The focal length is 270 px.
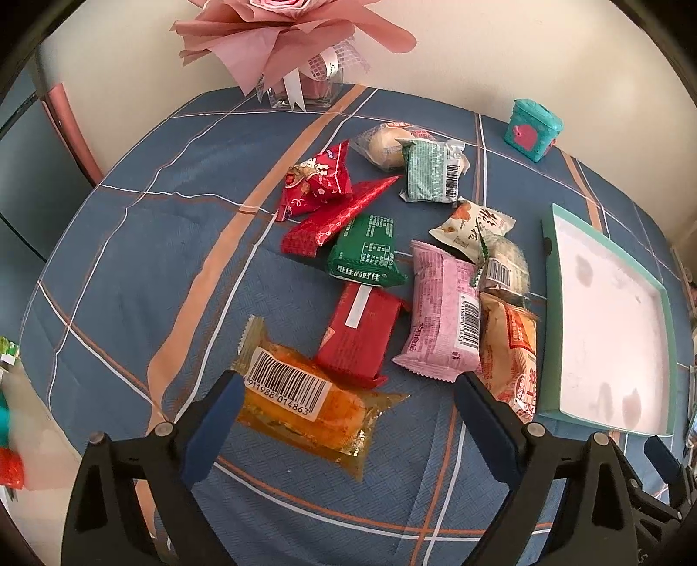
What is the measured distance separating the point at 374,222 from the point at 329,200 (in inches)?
1.92

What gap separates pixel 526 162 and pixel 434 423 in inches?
15.55

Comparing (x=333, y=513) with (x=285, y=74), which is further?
(x=285, y=74)

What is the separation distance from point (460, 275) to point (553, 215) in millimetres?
168

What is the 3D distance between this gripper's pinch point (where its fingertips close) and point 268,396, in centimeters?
4.9

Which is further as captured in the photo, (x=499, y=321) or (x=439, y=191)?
(x=439, y=191)

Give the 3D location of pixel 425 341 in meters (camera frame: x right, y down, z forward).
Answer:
(0.049, 0.027, 0.161)

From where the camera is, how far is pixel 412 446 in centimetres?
16.4

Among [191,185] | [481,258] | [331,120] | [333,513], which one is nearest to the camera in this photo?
[333,513]

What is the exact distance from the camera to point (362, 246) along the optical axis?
0.184 metres

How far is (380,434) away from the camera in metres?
0.169

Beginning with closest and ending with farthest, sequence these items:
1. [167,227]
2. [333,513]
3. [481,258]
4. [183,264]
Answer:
1. [333,513]
2. [481,258]
3. [183,264]
4. [167,227]

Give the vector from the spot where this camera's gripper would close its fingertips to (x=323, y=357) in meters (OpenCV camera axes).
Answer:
(-0.015, 0.003, 0.037)

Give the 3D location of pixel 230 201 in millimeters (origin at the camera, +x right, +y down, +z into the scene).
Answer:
(-130, -108, 264)

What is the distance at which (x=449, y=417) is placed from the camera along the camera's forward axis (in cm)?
17.2

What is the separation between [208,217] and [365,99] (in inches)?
13.66

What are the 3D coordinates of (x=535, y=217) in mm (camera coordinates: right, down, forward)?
(229, -98, 255)

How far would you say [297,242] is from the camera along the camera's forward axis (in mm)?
212

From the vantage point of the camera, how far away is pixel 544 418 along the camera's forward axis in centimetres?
16.0

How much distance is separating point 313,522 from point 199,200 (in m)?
0.338

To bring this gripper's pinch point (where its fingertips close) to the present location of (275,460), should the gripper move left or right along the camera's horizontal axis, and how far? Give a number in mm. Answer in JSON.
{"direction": "left", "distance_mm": 50}

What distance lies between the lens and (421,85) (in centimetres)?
37.7

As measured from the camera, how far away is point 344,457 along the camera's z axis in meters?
0.135

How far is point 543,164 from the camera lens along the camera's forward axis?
1.025 ft

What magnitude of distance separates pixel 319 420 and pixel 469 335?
0.349 feet

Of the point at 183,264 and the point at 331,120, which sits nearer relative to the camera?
the point at 183,264

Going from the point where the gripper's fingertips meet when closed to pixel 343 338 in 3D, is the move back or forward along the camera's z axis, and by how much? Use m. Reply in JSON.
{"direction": "forward", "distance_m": 0.042}
